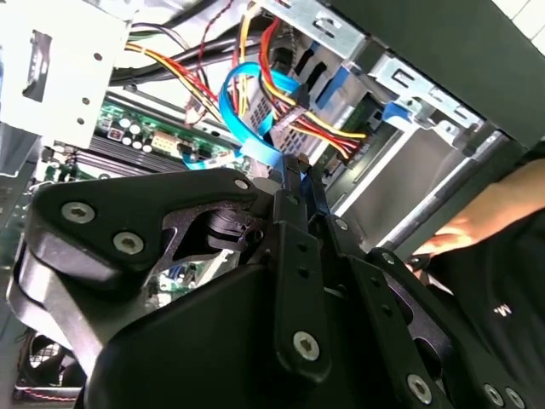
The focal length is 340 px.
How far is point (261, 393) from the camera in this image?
61 mm

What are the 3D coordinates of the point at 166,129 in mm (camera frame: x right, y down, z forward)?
(-96, -67, 308)

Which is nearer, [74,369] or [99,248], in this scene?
[99,248]

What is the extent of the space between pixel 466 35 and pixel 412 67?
2.4 cm

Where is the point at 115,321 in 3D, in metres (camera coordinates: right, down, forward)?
(-0.031, 0.024, 0.066)

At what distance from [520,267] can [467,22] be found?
0.619 m

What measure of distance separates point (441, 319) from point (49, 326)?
4.12 inches

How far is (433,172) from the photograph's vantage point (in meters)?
0.232

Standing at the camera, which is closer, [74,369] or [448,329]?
[448,329]

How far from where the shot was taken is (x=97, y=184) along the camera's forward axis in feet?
0.264

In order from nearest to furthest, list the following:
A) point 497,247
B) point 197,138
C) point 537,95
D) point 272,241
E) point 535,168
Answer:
point 272,241 < point 537,95 < point 197,138 < point 535,168 < point 497,247

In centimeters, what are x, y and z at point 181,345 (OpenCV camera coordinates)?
(-1.6, 2.6, 6.1)

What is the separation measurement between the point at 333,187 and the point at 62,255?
16.7 cm

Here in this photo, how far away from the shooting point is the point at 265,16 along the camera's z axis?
0.700ft

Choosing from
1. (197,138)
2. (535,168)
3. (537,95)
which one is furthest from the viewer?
(535,168)

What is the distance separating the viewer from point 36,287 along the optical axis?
0.072m

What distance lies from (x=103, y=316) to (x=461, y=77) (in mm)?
173

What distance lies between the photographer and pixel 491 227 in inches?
18.26

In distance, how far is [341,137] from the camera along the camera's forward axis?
0.600 feet

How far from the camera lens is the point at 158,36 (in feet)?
0.864

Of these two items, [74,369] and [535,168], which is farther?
[535,168]

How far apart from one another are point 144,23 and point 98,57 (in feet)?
0.453

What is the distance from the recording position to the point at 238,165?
349mm
